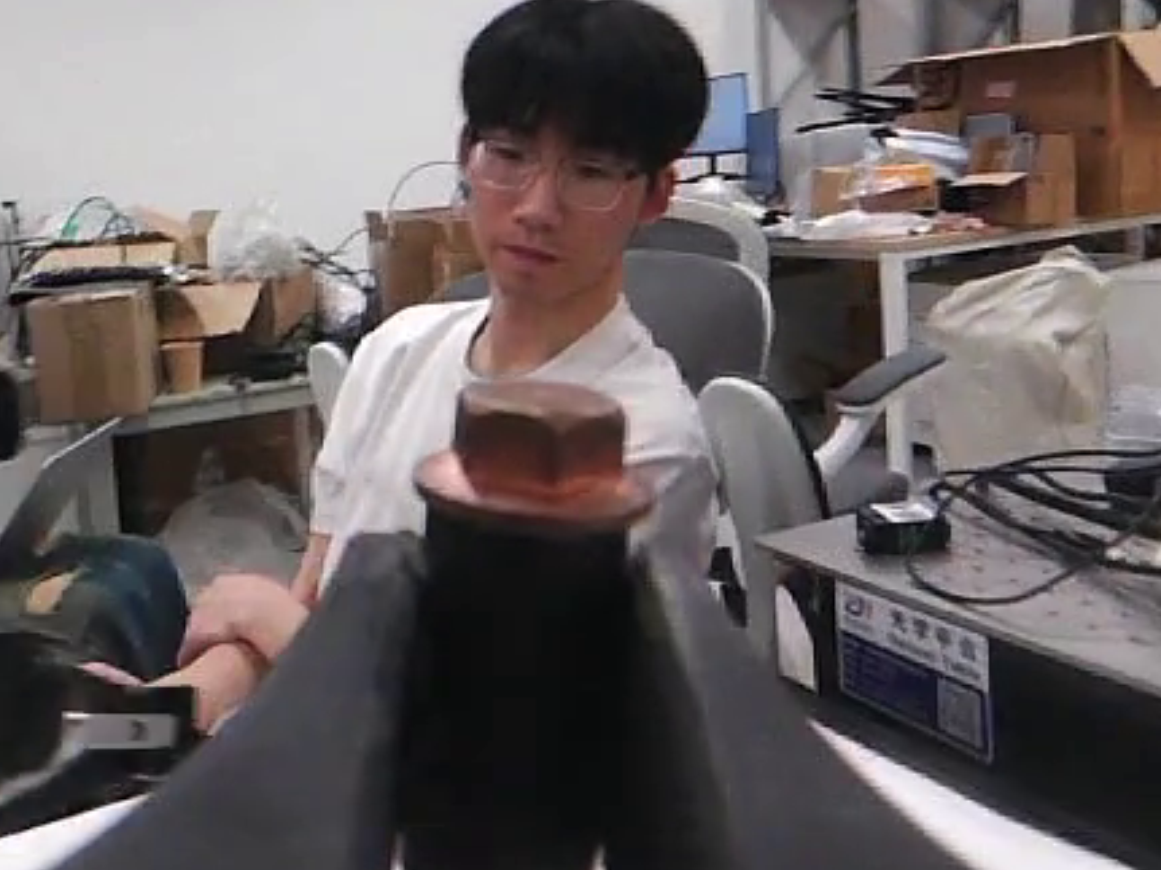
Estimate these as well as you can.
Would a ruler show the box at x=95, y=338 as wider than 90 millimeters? Yes.
